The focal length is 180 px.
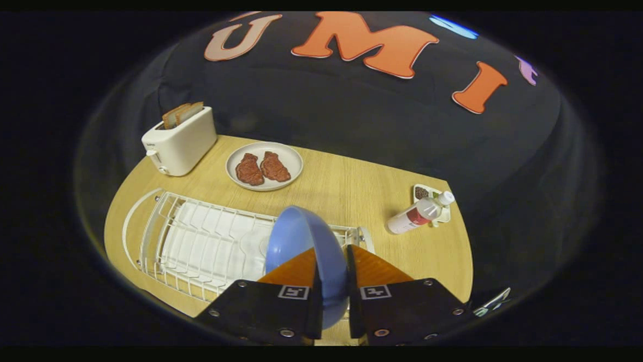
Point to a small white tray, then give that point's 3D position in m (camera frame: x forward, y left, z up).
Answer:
(431, 192), at (0.496, -0.353, -0.039)

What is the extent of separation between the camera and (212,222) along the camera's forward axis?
1.001 ft

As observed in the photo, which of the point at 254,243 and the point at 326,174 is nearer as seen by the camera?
the point at 254,243

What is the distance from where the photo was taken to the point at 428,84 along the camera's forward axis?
34.1 centimetres

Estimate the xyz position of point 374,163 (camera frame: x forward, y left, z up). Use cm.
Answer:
(58.4, -17.8, 7.0)

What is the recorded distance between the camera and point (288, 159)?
46.7 cm

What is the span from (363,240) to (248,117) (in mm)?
502

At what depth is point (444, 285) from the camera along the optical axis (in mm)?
298

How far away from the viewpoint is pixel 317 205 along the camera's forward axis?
404mm

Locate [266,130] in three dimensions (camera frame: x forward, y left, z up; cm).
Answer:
(52.7, 17.4, 18.1)

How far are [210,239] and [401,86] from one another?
0.587 m

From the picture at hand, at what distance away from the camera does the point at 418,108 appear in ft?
1.329

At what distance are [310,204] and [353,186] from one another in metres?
0.134

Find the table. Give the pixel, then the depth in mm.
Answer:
(348, 190), 457 mm

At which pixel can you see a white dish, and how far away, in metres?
(290, 156), 0.473 metres

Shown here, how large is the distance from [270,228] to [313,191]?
0.152 m

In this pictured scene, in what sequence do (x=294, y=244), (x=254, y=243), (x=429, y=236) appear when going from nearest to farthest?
(x=294, y=244) < (x=254, y=243) < (x=429, y=236)

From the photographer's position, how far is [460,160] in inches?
20.56

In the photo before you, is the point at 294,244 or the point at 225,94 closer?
the point at 294,244

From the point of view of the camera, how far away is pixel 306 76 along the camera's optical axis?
37.7cm

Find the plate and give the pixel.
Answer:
(299, 236)
